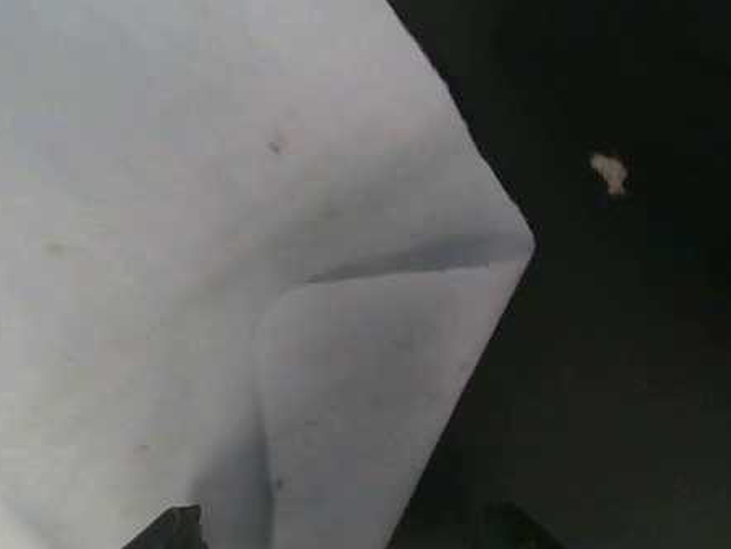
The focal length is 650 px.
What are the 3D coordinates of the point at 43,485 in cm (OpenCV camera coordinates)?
(-4.9, 3.2, 9.2)

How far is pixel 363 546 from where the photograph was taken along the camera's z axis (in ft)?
0.328

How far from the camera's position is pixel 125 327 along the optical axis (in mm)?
90

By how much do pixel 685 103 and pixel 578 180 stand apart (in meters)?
0.024

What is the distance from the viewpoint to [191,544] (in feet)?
0.275

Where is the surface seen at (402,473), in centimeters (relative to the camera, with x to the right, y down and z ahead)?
(0.6, 3.1, 9.9)

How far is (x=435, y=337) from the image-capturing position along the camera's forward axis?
0.313ft

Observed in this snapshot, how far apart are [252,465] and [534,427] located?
0.143ft

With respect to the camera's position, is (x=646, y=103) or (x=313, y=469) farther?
(x=313, y=469)

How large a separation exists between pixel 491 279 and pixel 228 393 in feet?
0.137

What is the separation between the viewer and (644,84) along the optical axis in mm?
74

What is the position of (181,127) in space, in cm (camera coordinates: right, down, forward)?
(-2.5, -2.0, 8.6)

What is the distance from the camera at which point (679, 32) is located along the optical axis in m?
0.065

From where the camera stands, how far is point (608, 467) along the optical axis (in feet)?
0.337

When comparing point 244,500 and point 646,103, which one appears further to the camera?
point 244,500

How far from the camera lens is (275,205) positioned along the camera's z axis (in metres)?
0.089

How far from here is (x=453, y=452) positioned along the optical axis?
0.325 ft

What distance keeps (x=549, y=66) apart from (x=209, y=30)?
4.4 cm

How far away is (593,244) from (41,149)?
0.078 meters
